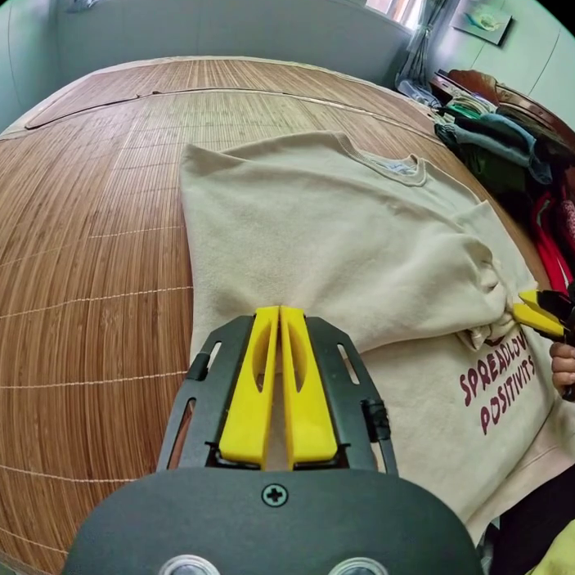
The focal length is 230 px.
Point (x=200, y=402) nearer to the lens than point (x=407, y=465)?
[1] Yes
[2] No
1
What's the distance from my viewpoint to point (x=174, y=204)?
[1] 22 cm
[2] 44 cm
1
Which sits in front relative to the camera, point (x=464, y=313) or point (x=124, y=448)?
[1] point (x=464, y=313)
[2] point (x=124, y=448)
2
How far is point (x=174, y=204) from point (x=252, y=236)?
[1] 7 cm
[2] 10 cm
2
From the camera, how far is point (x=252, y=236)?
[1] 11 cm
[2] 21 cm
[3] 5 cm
2
